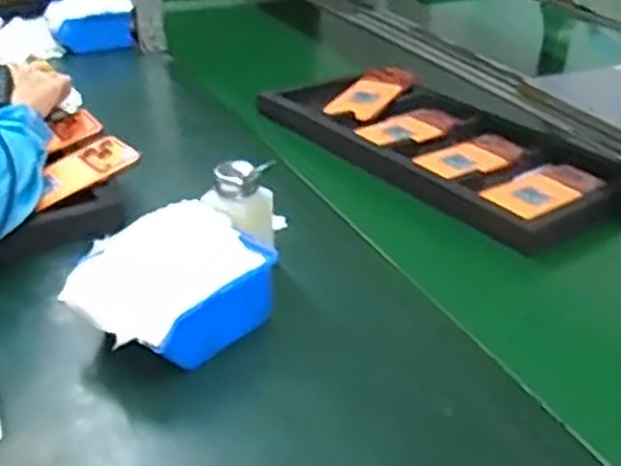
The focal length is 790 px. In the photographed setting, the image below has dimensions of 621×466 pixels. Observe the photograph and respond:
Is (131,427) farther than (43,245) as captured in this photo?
No

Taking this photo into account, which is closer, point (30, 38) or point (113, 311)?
point (113, 311)

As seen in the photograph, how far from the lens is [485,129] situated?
1064 mm

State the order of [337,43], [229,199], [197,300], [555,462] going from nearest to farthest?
[555,462], [197,300], [229,199], [337,43]

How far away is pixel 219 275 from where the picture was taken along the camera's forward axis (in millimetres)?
622

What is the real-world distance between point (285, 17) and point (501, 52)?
702 mm

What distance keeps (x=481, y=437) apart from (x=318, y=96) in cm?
66.4

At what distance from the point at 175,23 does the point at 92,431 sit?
45.33 inches

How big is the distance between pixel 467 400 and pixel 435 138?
49.2cm

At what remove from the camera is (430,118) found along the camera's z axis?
1087mm

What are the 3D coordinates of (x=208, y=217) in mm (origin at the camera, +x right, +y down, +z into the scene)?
(-87, -14, 682)

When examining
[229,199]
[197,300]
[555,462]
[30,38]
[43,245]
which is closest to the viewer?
[555,462]

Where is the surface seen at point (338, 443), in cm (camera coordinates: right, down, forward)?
(2.0, 15.2, 56.9)

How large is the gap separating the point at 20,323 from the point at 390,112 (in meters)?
0.59

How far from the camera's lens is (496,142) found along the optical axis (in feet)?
3.34

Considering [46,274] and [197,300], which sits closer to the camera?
[197,300]

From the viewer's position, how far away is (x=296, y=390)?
61.7cm

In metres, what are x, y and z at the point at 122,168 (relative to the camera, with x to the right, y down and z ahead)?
(-0.204, -0.070, 0.857)

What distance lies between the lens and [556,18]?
173.7 centimetres

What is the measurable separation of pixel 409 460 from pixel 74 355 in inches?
11.40

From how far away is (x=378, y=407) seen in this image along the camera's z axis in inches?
23.41

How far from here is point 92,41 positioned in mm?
1332

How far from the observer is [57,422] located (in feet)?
1.92
